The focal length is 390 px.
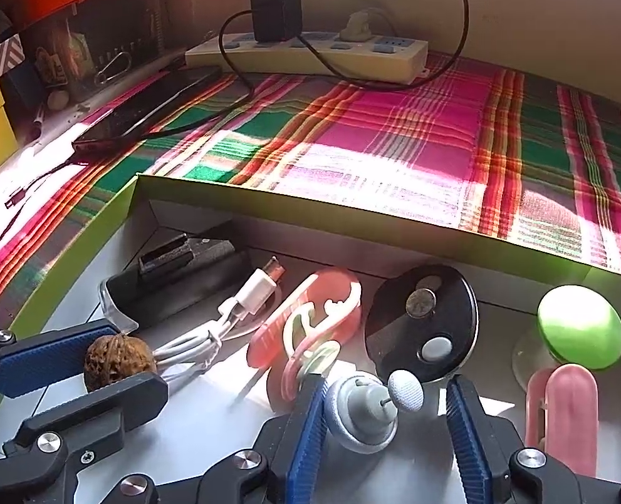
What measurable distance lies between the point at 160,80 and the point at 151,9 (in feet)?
0.651

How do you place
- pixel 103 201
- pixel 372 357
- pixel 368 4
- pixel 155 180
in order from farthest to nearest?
1. pixel 368 4
2. pixel 103 201
3. pixel 155 180
4. pixel 372 357

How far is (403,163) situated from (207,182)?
11.7cm

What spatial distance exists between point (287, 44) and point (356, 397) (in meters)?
0.352

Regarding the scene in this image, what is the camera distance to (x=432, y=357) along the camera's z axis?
0.113 metres

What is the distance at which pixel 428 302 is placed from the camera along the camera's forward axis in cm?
12.2

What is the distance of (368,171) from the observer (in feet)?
0.706

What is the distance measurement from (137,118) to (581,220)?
1.097ft

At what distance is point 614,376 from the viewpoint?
11.1cm

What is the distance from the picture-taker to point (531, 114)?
273 mm

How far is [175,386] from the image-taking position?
0.136 m

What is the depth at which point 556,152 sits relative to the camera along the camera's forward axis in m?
0.229

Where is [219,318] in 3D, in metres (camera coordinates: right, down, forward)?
(-0.038, 0.026, 0.154)

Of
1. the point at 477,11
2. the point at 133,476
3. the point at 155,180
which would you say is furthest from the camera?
the point at 477,11

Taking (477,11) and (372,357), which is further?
(477,11)

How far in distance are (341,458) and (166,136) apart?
0.267 meters

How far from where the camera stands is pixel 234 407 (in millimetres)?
128

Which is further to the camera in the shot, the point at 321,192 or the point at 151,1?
the point at 151,1

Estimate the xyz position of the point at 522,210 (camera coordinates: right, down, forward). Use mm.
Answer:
(113, -25, 185)

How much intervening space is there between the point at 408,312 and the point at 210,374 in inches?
3.02

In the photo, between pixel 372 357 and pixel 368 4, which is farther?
pixel 368 4

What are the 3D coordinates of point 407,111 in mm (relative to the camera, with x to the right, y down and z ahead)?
(69, -108, 272)

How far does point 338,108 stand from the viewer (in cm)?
28.0
